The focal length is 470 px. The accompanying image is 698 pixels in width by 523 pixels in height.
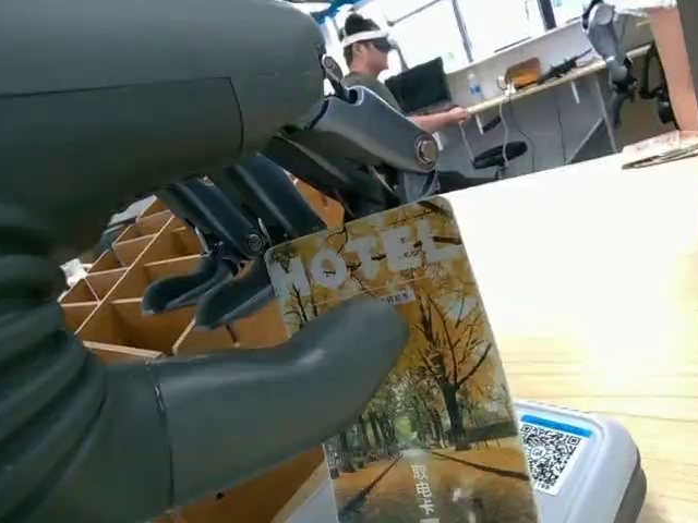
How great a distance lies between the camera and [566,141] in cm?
235.2

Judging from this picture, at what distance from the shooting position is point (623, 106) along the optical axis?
206.0 cm

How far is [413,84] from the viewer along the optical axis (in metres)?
2.723

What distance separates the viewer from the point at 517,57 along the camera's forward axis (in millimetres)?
2523

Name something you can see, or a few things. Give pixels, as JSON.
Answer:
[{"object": "grey sensor", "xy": [580, 470]}, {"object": "hotel card", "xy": [417, 372]}]

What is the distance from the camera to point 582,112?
2.260 metres

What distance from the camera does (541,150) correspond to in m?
2.444

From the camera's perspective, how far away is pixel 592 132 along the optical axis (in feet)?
7.255
